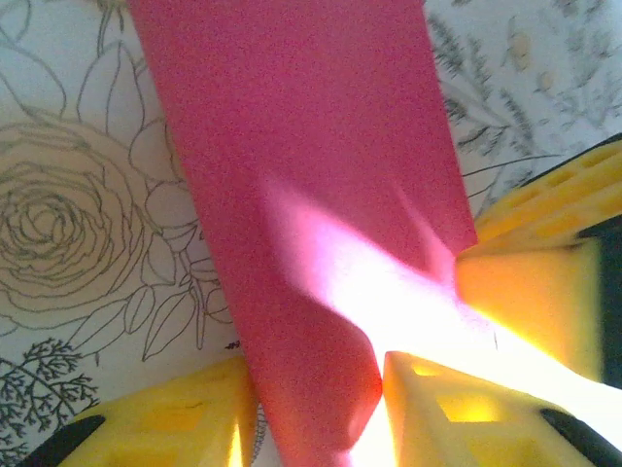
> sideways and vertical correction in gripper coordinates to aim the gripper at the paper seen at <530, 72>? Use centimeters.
right 8.2cm and up 6.5cm
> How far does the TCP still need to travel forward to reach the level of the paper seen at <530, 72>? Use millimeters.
90mm
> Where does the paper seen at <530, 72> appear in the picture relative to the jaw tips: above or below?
above
